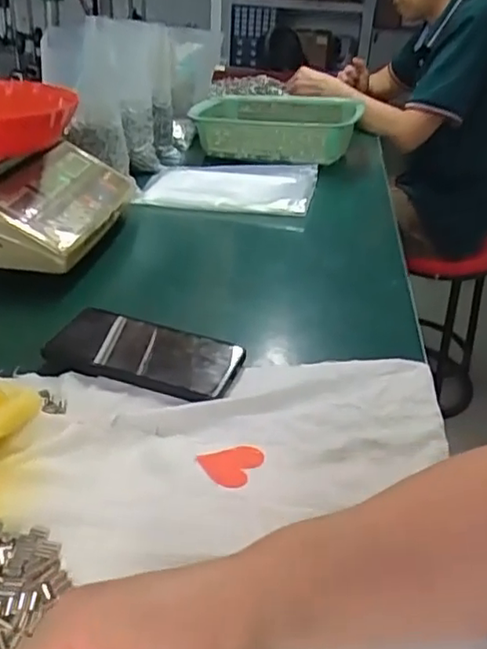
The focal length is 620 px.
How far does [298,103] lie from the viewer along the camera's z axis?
1163 mm

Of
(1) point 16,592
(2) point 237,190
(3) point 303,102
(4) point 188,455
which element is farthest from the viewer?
(3) point 303,102

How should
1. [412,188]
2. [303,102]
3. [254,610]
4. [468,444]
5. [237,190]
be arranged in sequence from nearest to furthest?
[254,610] < [237,190] < [303,102] < [412,188] < [468,444]

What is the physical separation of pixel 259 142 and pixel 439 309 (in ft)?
2.73

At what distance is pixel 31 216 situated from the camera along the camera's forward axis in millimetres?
654

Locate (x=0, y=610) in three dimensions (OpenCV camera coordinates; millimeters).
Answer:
(-129, 151, 328)

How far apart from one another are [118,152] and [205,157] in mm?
250

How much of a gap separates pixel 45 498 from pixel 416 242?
1.23 metres

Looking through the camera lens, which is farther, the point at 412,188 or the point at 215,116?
the point at 412,188

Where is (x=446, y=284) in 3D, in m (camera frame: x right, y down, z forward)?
(0.525, -0.104, 1.595)

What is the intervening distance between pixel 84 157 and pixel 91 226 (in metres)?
0.16

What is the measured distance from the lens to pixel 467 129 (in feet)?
4.15

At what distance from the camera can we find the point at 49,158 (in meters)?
0.77

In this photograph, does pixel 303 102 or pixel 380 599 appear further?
pixel 303 102

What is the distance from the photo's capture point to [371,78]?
1.44 meters

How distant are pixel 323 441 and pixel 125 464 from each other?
0.468 ft

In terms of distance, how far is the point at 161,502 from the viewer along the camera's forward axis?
1.334ft

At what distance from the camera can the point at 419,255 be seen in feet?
4.88

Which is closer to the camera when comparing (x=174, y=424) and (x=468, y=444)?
(x=174, y=424)

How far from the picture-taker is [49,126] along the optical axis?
0.70 m

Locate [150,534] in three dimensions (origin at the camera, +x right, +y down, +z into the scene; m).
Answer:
(-0.057, 0.130, 0.380)

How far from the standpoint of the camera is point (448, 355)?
1.74 meters

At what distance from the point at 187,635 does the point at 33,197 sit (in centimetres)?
57.3
